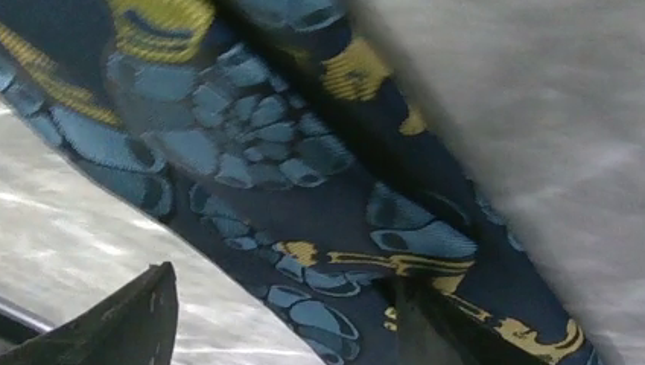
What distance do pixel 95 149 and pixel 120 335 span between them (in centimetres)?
3.6

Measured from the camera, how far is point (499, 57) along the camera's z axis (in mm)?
90

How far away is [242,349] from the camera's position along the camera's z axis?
23.3 cm

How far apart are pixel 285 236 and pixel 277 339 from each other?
100mm

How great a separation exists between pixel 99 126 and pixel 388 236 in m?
0.054

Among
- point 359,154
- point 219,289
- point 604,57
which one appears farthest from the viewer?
point 219,289

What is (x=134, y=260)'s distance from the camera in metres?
0.192

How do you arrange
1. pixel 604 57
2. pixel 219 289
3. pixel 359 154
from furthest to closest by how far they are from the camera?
pixel 219 289, pixel 359 154, pixel 604 57

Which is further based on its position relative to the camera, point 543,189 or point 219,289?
point 219,289

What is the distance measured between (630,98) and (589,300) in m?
0.061

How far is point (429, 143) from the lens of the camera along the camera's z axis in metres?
0.105

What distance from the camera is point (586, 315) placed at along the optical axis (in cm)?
14.2

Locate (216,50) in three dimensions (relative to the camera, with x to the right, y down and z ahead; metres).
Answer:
(-0.015, -0.019, 0.094)

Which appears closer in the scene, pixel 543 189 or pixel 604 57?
pixel 604 57

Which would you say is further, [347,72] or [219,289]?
[219,289]

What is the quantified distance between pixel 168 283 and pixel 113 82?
4.5cm

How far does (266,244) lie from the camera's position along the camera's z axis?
0.427 feet

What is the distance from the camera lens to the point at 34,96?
0.111 m

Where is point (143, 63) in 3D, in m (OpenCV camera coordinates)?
(-0.027, -0.018, 0.098)

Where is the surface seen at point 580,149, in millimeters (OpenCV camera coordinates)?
(39, -5, 100)

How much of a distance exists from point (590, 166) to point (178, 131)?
0.065 m

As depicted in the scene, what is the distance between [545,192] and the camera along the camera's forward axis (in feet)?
0.365

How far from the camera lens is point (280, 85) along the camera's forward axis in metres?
0.098
